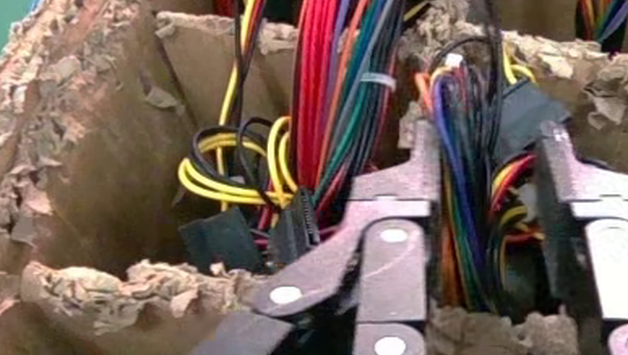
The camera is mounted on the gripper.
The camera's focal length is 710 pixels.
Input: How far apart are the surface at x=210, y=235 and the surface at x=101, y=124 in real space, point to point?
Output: about 47 mm
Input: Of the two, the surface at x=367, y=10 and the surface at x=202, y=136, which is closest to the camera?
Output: the surface at x=367, y=10
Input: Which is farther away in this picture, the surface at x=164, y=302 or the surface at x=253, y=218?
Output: the surface at x=253, y=218
